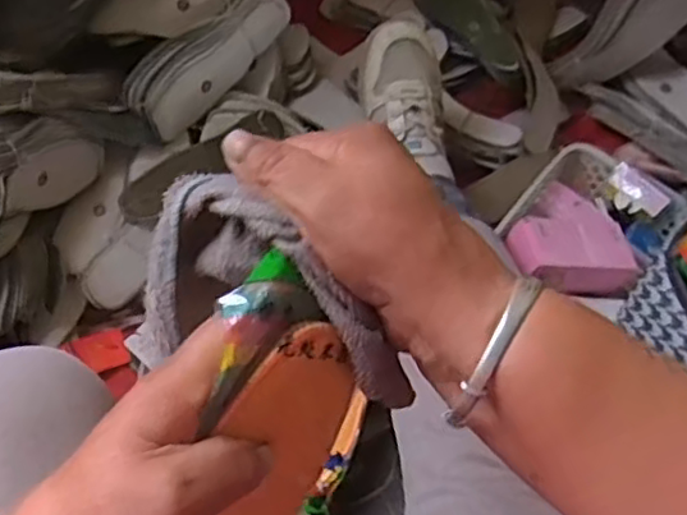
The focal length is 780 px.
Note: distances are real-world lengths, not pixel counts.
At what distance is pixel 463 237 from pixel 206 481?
5.01 inches

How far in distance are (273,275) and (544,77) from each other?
2.978ft

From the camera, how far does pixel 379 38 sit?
93.1 cm

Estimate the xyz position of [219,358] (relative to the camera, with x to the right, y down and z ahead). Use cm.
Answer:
(-4.5, 3.6, 27.4)

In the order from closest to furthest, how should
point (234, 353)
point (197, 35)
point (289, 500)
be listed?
point (234, 353) < point (289, 500) < point (197, 35)

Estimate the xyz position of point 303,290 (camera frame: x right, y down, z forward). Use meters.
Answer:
(-0.016, 0.013, 0.297)

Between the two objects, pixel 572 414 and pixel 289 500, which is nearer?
pixel 572 414

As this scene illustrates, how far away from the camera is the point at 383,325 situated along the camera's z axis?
1.025 feet

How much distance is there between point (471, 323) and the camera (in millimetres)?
287

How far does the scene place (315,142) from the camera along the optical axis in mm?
316

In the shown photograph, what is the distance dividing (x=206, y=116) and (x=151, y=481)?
2.590 feet

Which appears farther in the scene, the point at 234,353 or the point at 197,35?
the point at 197,35

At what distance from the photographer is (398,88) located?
3.042 feet

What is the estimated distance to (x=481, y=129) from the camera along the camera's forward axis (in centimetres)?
107.3

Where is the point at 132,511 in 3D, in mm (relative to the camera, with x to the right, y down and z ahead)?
(-70, 84, 244)

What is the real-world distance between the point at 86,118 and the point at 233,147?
651 millimetres

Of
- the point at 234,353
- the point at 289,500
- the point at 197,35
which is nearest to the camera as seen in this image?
the point at 234,353

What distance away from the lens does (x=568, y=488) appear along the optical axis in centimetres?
30.3

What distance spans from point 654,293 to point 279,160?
1.553 feet

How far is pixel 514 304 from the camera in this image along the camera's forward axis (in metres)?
0.29

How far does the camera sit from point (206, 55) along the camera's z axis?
952 millimetres

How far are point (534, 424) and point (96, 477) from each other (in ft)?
0.51
